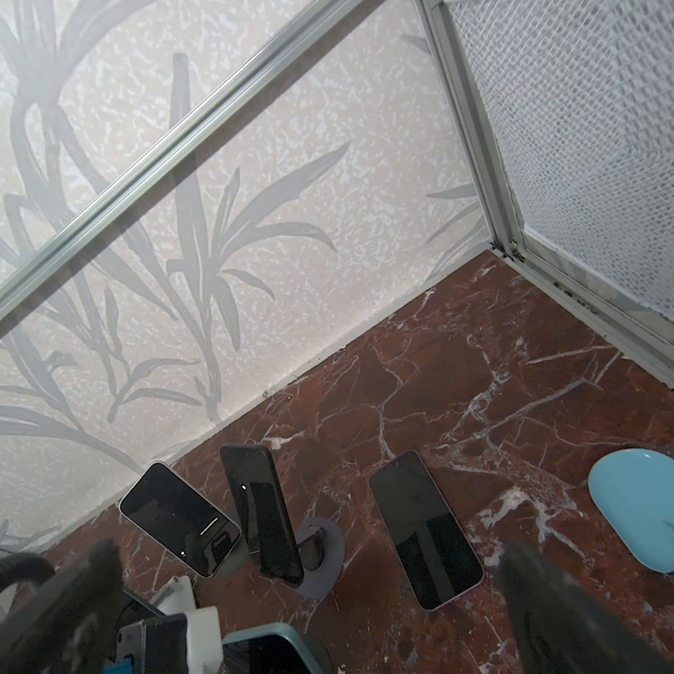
Relative to the blue plastic spade at pixel x=673, y=525, does the marble at pixel x=482, y=380 belong to the background or the foreground of the shot? The background.
If a background remover erased everything farther away than the nearer of the blue plastic spade at pixel x=673, y=525 and the marble at pixel x=482, y=380, would the blue plastic spade at pixel x=673, y=525 be erased? No.
Printed on a clear overhead transparency and flipped over, which side of the blue plastic spade at pixel x=673, y=525 would the phone at pixel x=444, y=569 show up on, left or right? Right.
From the camera's angle, does the blue plastic spade at pixel x=673, y=525 head right if it's pushed at the marble at pixel x=482, y=380? No.
As a diptych made by cutting this image in two, which panel shows the marble at pixel x=482, y=380, right or left? Right.
